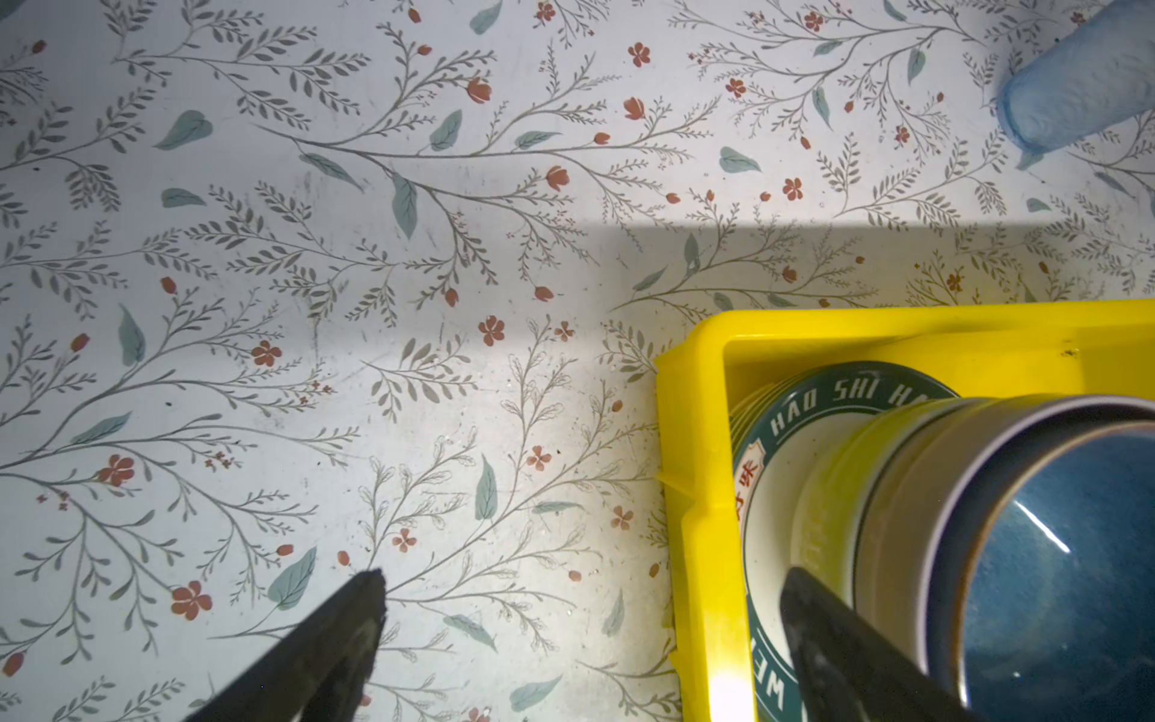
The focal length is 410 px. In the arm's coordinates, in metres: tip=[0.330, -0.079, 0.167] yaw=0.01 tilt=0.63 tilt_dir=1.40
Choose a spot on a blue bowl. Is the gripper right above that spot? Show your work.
Blue bowl: pixel (1044, 580)
Going straight down, the gripper lands at: (539, 492)
Gap right in the picture ≈ 0.227 m
Gap up in the picture ≈ -0.030 m
Picture right, in the arm's axes = (cos(yaw), sin(yaw)) = (cos(0.01), sin(0.01)) = (1.000, 0.010)
Picture up, in the arm's axes = (-sin(yaw), cos(yaw)) = (-0.010, 1.000)
Move = gap right × picture right + gap up × picture up = 0.227 × (1.000, 0.010) + (-0.030) × (-0.010, 1.000) = (0.227, -0.028) m
New position = tip + move = (0.330, -0.079) + (0.227, -0.028) = (0.557, -0.107) m
Length of the move = √(0.227² + (-0.028)²) = 0.229 m
Lined up (within 0.02 m)? 0.229 ≥ 0.02, so no
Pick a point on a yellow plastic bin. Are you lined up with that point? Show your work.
Yellow plastic bin: pixel (992, 369)
Going straight down, the gripper lands at: (539, 492)
Gap right in the picture ≈ 0.328 m
Gap up in the picture ≈ 0.073 m
Picture right, in the arm's axes = (cos(yaw), sin(yaw)) = (cos(0.01), sin(0.01)) = (1.000, 0.010)
Picture up, in the arm's axes = (-sin(yaw), cos(yaw)) = (-0.010, 1.000)
Move = gap right × picture right + gap up × picture up = 0.328 × (1.000, 0.010) + 0.073 × (-0.010, 1.000) = (0.327, 0.076) m
New position = tip + move = (0.330, -0.079) + (0.327, 0.076) = (0.657, -0.003) m
Length of the move = √(0.327² + 0.076²) = 0.336 m
Lined up (within 0.02 m)? 0.336 ≥ 0.02, so no
